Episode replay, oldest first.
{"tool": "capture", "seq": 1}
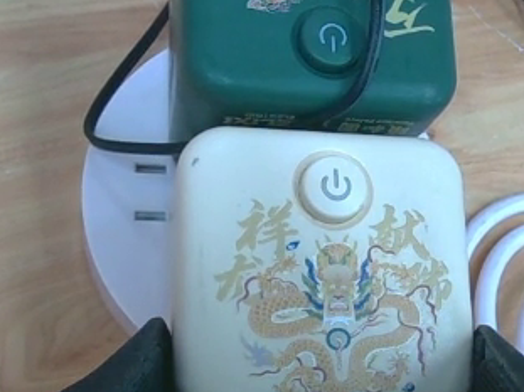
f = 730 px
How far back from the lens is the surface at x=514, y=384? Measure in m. 0.106
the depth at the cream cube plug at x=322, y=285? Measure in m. 0.130
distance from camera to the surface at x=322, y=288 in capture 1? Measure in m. 0.130
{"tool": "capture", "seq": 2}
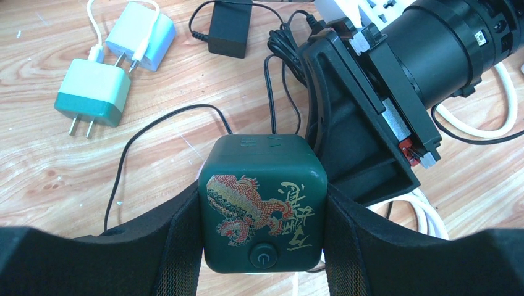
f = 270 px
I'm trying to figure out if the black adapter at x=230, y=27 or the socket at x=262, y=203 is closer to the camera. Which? socket
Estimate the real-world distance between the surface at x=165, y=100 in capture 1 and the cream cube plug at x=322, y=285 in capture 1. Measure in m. 0.106
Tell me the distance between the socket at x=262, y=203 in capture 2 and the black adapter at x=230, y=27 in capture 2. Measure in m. 0.185
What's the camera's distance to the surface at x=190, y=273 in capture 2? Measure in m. 0.108
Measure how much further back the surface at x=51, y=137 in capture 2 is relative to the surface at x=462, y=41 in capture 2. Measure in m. 0.083
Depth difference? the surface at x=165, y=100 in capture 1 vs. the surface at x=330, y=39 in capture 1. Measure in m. 0.077
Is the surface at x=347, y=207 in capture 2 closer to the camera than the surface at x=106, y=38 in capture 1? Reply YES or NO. YES
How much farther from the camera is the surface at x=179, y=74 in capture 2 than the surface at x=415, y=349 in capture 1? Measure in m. 0.116
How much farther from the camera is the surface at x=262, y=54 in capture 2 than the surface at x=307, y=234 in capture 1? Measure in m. 0.132
